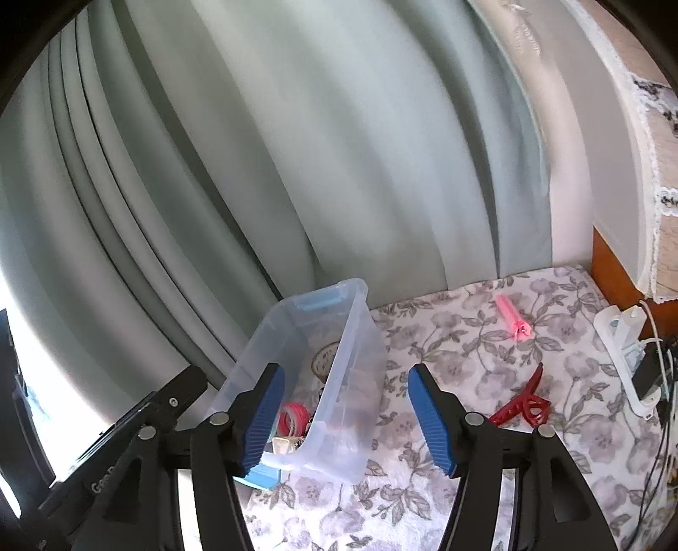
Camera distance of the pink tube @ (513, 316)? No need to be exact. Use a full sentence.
The pink tube @ (513, 316) has a depth from the camera of 37 cm.
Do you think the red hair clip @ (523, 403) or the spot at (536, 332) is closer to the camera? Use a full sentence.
When the red hair clip @ (523, 403) and the spot at (536, 332) are compared by distance to the camera, the closer is the red hair clip @ (523, 403).
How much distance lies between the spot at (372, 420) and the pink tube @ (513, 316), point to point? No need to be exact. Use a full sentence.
The Euclidean distance from the spot at (372, 420) to the pink tube @ (513, 316) measures 29 cm.
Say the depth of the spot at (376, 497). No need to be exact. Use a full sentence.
The range from the camera to the spot at (376, 497) is 27 cm.
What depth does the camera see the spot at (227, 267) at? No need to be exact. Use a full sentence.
Along the camera's viewing axis, the spot at (227, 267) is 51 cm out.
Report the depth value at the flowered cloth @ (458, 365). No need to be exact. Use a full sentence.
The flowered cloth @ (458, 365) appears at a camera distance of 38 cm.
